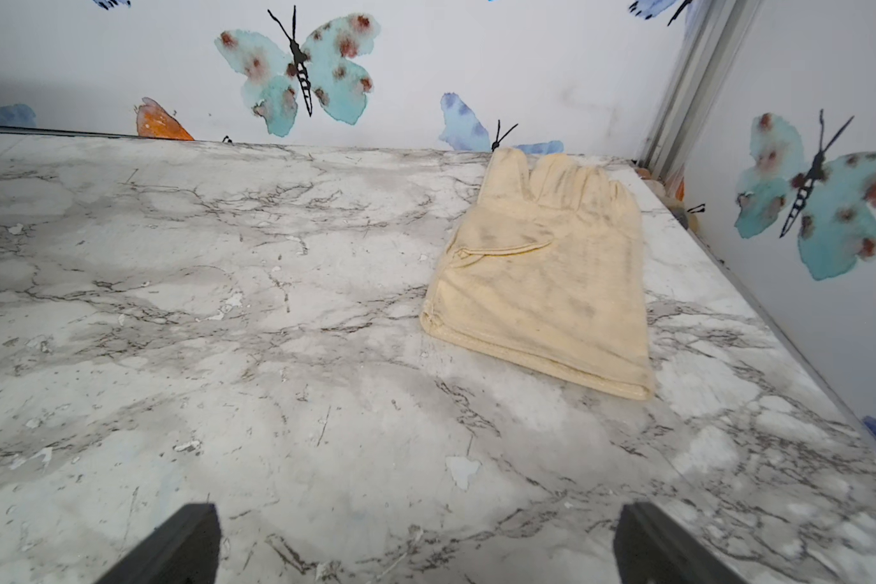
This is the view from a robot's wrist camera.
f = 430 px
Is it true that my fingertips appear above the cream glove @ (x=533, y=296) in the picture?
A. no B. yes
A
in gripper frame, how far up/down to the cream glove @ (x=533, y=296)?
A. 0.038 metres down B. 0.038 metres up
A
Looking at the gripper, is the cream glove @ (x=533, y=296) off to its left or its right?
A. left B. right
B
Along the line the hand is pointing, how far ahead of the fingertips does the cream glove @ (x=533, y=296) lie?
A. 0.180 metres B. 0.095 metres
A
